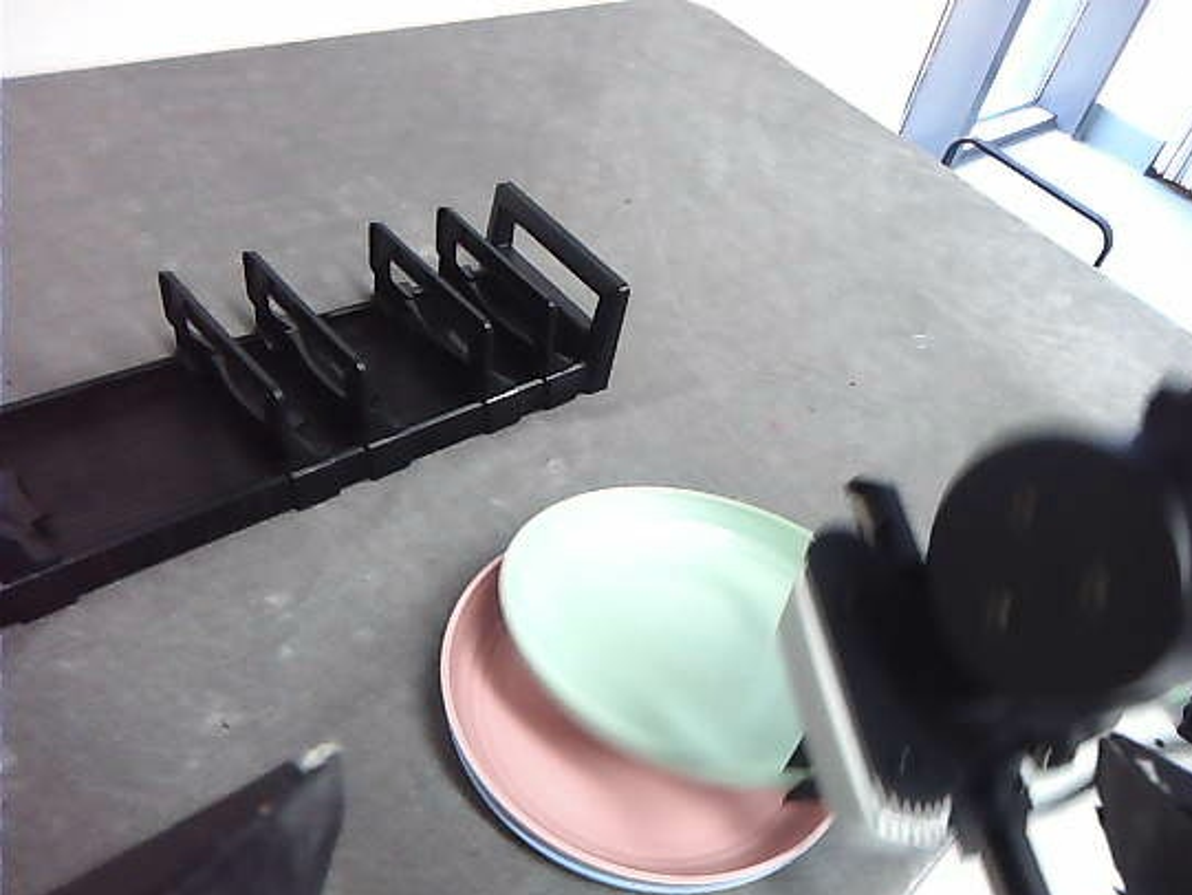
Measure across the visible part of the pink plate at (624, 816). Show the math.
Real size ≈ 16.8 cm
Opposite edges: (444, 648), (748, 878)
Size in pixels = √((748 − 444)² + (878 − 648)²) = 381 px
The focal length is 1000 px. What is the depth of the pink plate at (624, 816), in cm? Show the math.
Depth = focal length × real size / size in pixels = 1000 × 16.8 / 381 = 44.1 cm
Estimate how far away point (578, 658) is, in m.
0.485
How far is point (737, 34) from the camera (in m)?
1.099
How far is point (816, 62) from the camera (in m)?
1.436
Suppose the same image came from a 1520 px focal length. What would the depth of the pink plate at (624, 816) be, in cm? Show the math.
Depth = focal length × real size / size in pixels = 1520 × 16.8 / 381 = 67.0 cm
